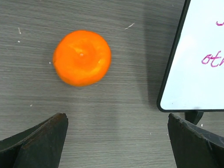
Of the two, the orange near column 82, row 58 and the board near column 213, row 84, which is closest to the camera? the orange
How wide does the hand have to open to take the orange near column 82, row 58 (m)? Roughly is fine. roughly 0.08 meters
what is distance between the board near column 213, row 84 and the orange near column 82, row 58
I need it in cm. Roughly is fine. roughly 22 centimeters
